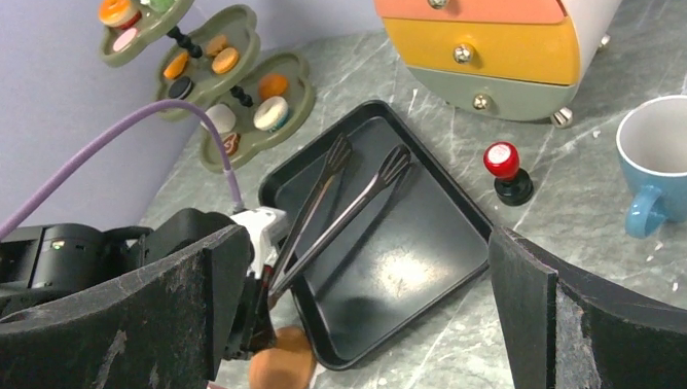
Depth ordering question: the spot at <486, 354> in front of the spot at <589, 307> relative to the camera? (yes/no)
No.
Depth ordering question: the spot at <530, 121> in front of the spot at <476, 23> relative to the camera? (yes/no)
No.
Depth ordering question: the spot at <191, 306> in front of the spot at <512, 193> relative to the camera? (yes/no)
Yes.
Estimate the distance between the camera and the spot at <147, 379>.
I'd say 9 centimeters.
